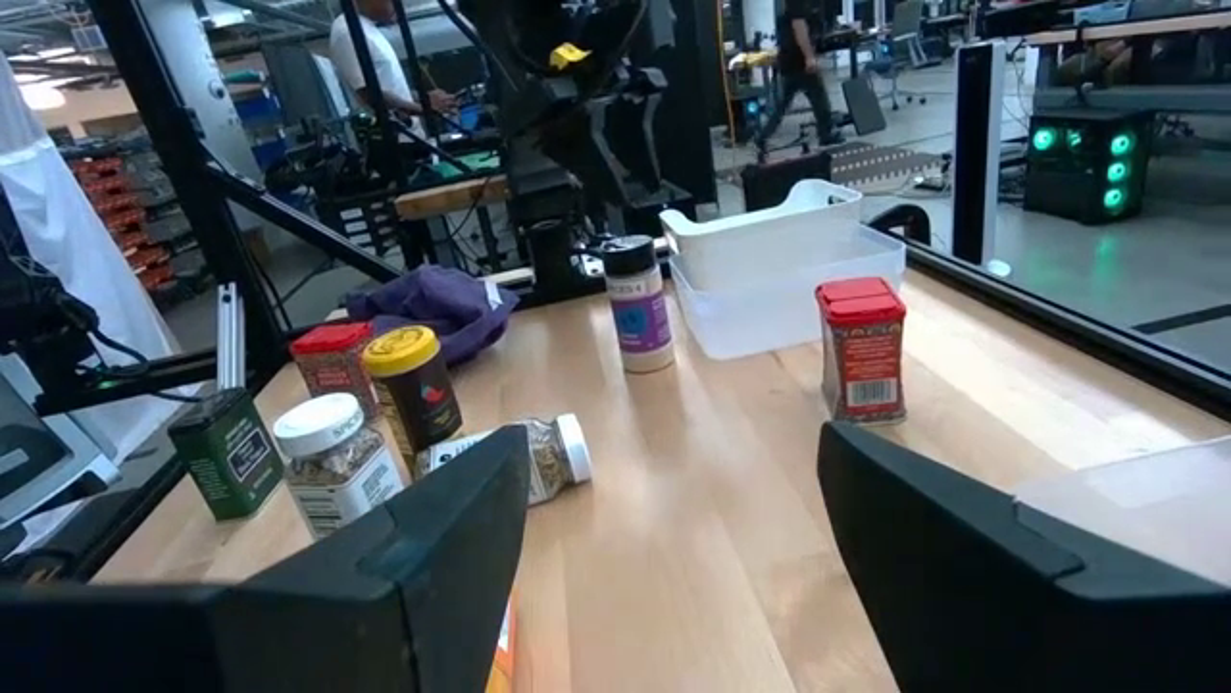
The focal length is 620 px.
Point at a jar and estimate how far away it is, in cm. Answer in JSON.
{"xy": [343, 480], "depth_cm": 33.8}
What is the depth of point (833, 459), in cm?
10.0
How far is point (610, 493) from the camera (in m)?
0.405
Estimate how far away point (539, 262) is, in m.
0.756
